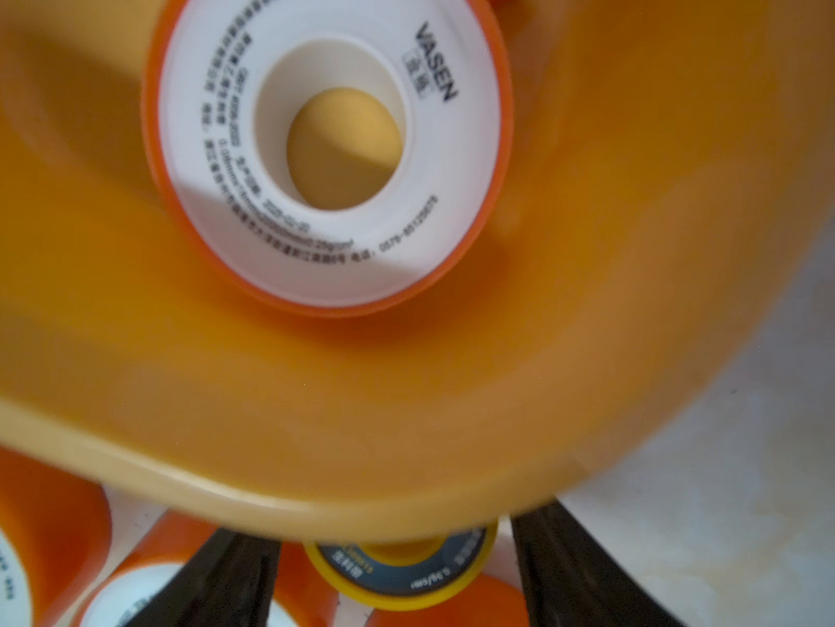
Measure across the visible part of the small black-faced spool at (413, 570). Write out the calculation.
True size ≈ 4.5 cm
Edges: (326, 581), (485, 562)
Size in the image = sqrt((485 - 326)^2 + (581 - 562)^2) = 160 px
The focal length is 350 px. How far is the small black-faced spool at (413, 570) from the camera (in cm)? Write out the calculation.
Distance = focal length * true size / size in the image = 350 * 4.5 / 160 = 9.8 cm
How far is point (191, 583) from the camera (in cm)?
6.3
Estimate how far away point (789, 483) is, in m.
0.112
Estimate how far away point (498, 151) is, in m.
0.074
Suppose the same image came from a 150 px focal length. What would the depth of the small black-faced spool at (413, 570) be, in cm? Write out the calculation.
Distance = focal length * true size / size in the image = 150 * 4.5 / 160 = 4.2 cm
